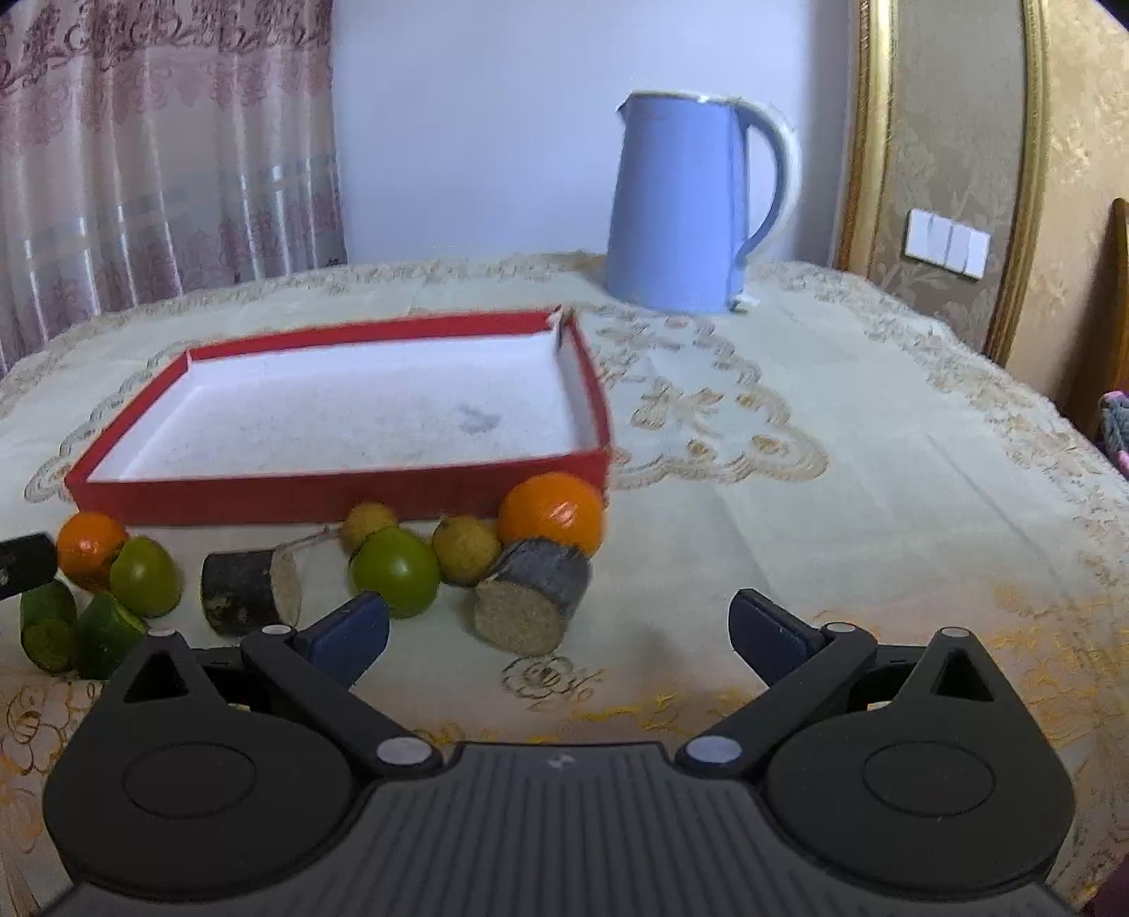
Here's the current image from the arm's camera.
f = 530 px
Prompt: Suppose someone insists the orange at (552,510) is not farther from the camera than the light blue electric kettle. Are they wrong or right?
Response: right

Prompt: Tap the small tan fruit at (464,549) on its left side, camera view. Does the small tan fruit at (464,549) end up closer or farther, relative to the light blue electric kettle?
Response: closer

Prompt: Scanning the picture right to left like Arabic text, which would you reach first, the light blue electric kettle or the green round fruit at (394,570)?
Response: the light blue electric kettle

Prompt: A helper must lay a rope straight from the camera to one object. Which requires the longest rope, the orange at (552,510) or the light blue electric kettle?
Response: the light blue electric kettle

